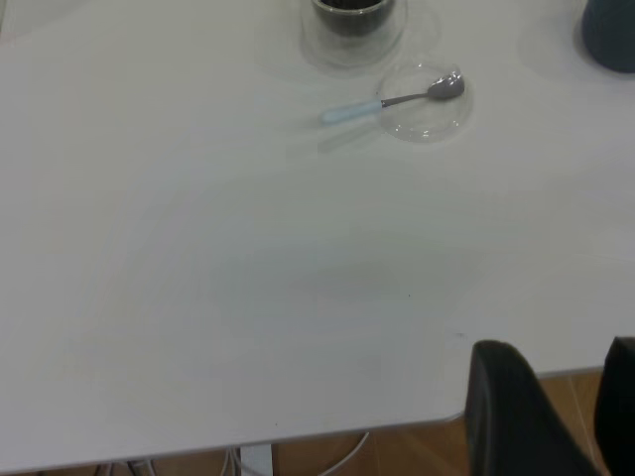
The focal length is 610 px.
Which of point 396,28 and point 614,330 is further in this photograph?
point 396,28

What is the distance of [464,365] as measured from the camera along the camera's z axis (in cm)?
45.1

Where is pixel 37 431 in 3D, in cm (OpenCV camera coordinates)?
(-21.5, 14.1, 46.0)

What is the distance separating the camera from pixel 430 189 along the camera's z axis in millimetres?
521

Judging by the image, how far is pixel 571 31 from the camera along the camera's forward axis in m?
0.579

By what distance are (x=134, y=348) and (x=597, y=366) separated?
0.350m

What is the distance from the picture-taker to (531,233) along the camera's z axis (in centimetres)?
49.5

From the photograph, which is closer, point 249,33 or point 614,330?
point 614,330

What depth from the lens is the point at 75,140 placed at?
57.5 centimetres

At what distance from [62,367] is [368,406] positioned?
0.241m

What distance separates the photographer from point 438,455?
4.073 ft

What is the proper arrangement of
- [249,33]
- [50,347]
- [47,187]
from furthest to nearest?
[249,33] → [47,187] → [50,347]

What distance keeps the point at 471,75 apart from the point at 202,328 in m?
0.334

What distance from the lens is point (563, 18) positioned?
0.587 metres

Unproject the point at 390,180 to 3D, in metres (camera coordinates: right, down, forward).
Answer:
(0.058, -0.056, 0.528)

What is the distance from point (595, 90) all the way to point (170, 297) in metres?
0.414

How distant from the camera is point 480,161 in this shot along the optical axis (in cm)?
52.8

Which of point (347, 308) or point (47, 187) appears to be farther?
point (47, 187)

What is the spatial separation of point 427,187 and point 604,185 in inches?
5.69

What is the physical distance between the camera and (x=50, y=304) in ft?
1.656

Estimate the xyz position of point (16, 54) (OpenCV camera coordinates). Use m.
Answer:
(-0.315, -0.196, 0.627)

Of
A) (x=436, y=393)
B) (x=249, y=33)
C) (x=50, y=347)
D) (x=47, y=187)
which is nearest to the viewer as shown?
(x=436, y=393)

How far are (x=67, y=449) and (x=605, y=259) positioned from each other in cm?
43.3
